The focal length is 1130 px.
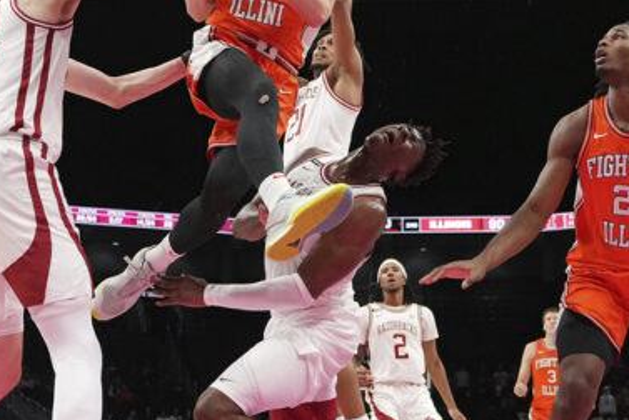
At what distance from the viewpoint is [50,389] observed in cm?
2877

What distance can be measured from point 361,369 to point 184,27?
20.9 m

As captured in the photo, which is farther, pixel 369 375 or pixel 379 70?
pixel 379 70

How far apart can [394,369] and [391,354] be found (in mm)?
138

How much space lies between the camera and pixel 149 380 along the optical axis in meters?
30.7

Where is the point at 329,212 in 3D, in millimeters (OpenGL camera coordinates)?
(56, -9, -4241)

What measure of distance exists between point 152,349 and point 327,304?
91.7 ft

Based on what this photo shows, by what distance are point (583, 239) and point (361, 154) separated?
1162 mm

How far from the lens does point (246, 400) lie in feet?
15.4

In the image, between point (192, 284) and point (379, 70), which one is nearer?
point (192, 284)

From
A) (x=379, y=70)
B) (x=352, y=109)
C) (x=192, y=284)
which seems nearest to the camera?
(x=192, y=284)

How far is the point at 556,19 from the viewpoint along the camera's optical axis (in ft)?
96.3

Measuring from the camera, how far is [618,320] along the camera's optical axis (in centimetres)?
511

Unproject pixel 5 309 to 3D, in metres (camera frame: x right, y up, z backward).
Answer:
(-1.21, -0.39, -4.43)

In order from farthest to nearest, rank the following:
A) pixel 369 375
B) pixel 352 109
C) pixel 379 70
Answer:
pixel 379 70, pixel 369 375, pixel 352 109

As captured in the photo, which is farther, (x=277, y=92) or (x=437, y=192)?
(x=437, y=192)

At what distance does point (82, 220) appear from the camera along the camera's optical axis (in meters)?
30.2

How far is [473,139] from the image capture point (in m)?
31.7

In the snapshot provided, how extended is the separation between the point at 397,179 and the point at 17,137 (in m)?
1.66

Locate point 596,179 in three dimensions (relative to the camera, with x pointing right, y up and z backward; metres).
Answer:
(1.29, 0.14, -5.19)

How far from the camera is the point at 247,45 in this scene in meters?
5.06

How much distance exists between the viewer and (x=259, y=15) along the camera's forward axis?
504 cm

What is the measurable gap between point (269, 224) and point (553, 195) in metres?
1.49
